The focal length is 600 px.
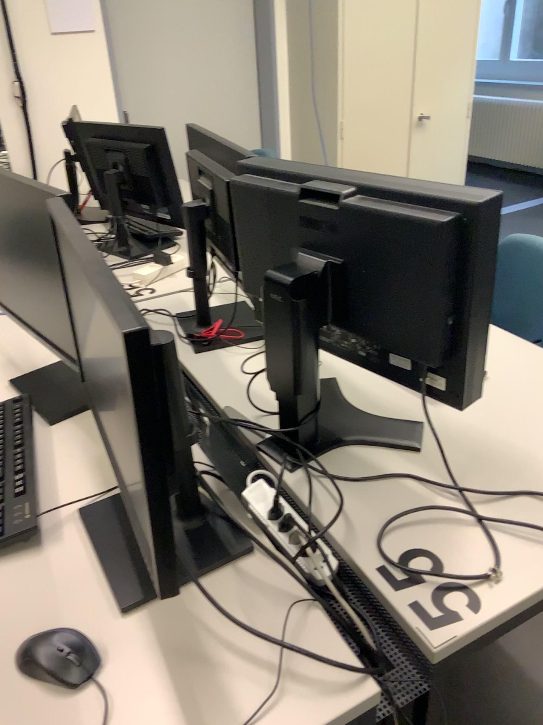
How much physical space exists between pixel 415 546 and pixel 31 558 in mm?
629

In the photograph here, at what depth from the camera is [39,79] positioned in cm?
293

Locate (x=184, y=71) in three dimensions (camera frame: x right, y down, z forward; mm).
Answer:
(-494, -1618, 3430)

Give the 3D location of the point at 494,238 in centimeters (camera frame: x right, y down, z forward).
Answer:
(34, -18, 91)

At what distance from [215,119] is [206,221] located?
95.1 inches

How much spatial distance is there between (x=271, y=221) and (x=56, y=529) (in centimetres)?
68

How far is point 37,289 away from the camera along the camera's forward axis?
1.36 m

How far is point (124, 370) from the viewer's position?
691 mm

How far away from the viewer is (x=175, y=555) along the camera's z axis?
815 millimetres

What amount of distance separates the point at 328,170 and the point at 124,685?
90 centimetres

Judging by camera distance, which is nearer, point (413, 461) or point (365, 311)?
point (365, 311)

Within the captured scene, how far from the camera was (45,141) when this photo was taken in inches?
121

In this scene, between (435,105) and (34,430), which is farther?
(435,105)

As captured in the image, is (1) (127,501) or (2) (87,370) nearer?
(1) (127,501)

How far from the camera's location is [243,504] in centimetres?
107

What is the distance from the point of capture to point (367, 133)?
340cm

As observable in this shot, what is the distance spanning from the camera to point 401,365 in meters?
1.08

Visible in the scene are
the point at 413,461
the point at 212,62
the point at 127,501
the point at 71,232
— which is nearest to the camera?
the point at 127,501

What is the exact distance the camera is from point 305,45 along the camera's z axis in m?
3.32

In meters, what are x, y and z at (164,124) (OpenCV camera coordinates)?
(-0.61, -1.33, 3.47)

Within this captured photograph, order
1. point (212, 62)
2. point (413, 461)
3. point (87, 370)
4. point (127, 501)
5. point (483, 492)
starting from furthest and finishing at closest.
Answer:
point (212, 62), point (413, 461), point (483, 492), point (87, 370), point (127, 501)

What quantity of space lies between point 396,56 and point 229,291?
2.13 m

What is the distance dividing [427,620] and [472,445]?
43cm
